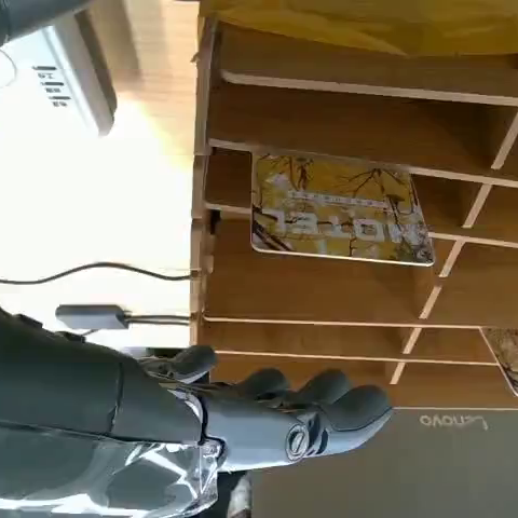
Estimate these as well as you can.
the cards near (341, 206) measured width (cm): 5
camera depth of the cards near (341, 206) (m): 0.14
